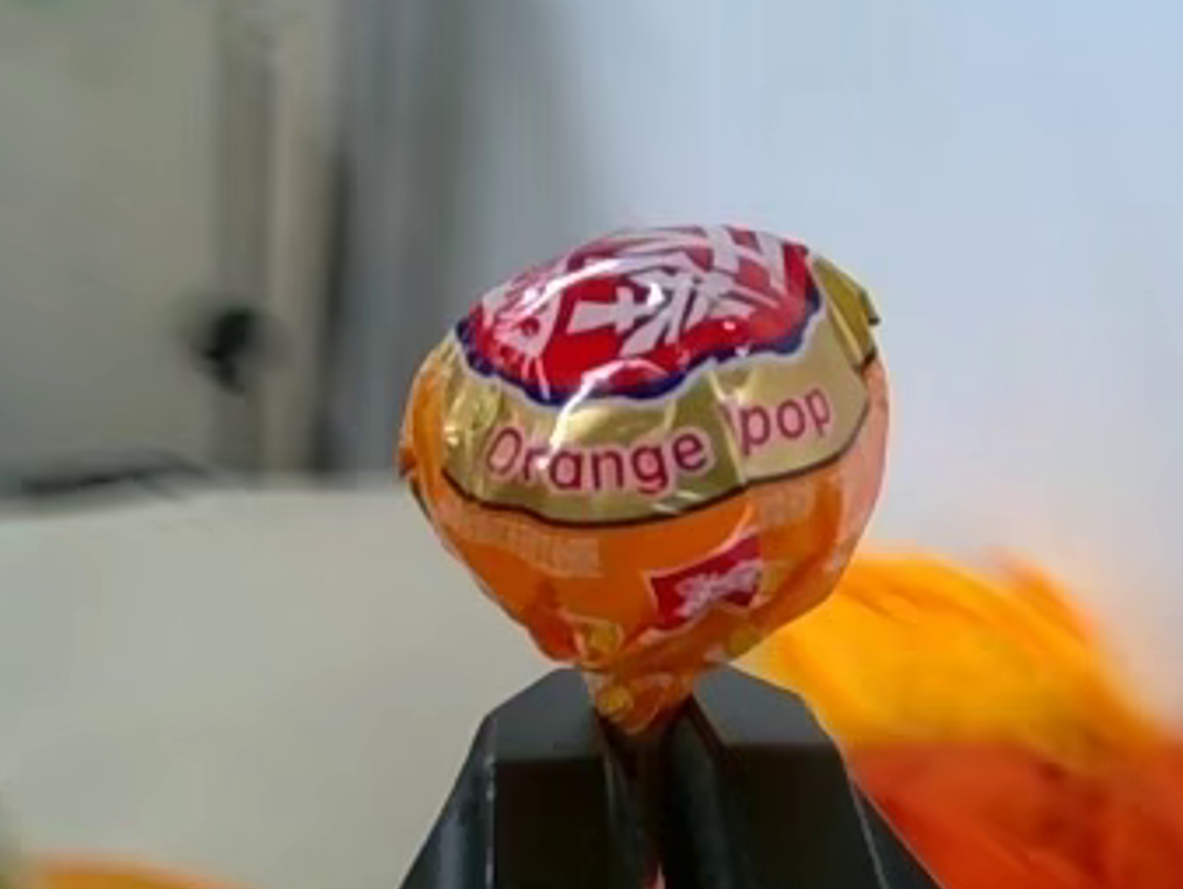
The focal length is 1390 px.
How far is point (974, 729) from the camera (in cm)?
64.6
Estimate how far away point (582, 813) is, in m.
0.074
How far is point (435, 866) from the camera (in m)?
0.074
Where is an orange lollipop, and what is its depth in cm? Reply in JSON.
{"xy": [645, 421], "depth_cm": 7.4}
